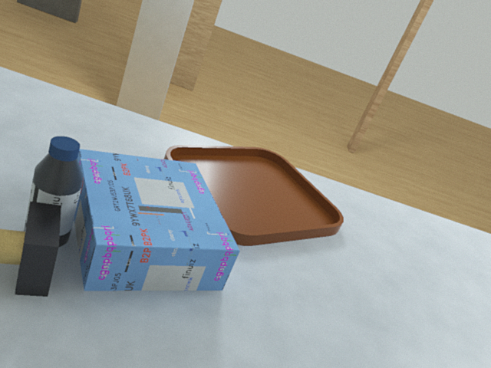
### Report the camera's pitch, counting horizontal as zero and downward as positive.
28°

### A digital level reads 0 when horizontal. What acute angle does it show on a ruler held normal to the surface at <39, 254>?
0°

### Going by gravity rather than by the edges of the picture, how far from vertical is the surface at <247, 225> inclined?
90°

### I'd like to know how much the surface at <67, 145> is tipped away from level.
0°

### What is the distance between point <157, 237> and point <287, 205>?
13 inches

